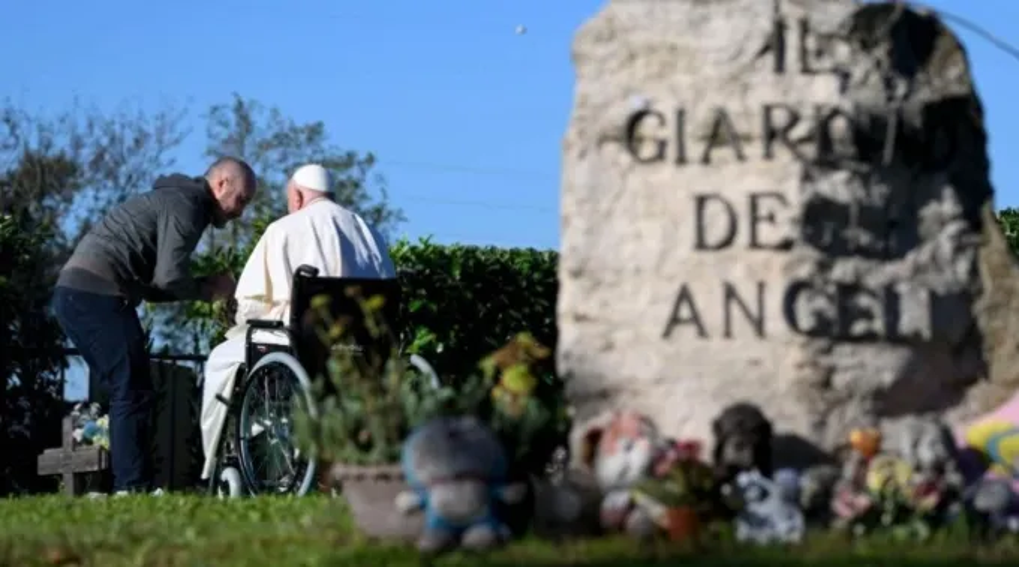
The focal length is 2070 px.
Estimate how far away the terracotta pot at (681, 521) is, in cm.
589.1
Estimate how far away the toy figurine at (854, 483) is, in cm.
623.4
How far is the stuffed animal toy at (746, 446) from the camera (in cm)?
618.8
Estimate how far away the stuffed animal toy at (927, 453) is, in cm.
623.8
